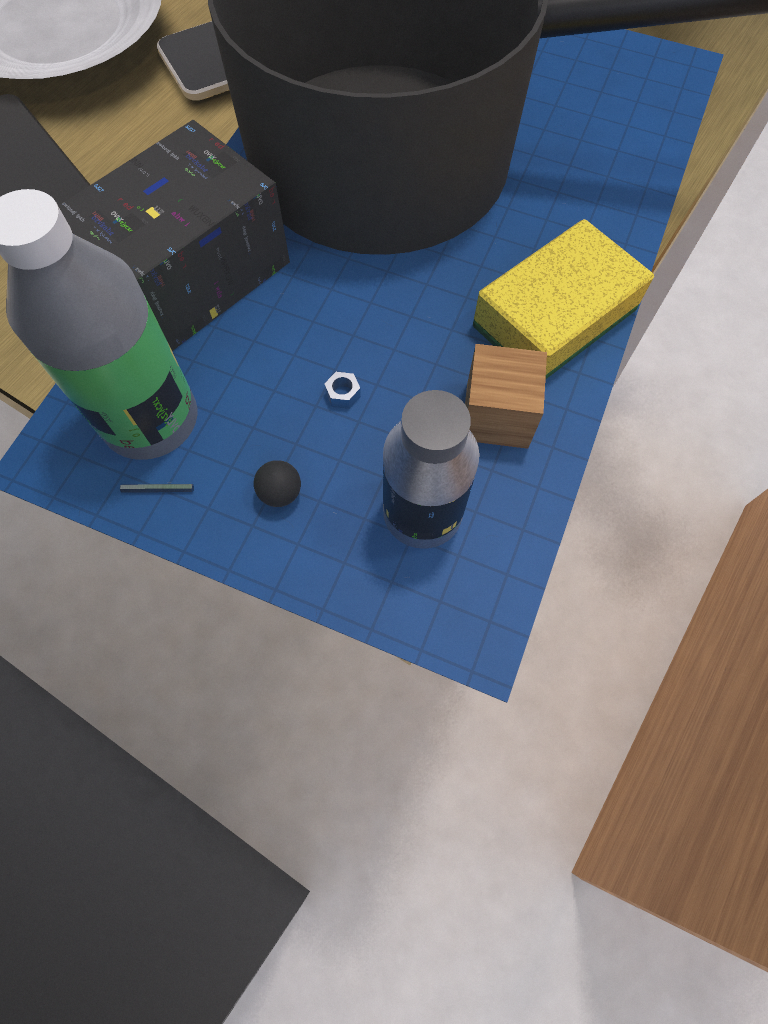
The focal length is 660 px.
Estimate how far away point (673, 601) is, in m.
1.21
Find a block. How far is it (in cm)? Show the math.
Position in the image: (506, 394)
Opposite edges: (499, 444), (511, 348)
Apparent size = √((511 − 499)² + (444 − 348)²) = 97 px
Physical size ≈ 5.6 cm
Distance from the camera = focal length × physical size / apparent size = 660 × 5.6 / 97 = 38.1 cm
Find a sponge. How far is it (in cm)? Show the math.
Position in the image: (562, 296)
Opposite edges: (529, 256), (594, 341)
Apparent size = √((594 − 529)² + (341 − 256)²) = 107 px
Physical size ≈ 6.7 cm
Distance from the camera = focal length × physical size / apparent size = 660 × 6.7 / 107 = 41.3 cm
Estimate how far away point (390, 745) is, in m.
1.12
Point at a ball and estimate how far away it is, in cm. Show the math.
Position in the image: (277, 483)
Opposite edges: (254, 483), (300, 483)
Apparent size = 300 − 254 = 46 px
Physical size ≈ 2.5 cm
Distance from the camera = focal length × physical size / apparent size = 660 × 2.5 / 46 = 35.9 cm
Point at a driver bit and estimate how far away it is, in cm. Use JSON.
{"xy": [156, 488], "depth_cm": 38.2}
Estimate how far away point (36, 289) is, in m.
0.28
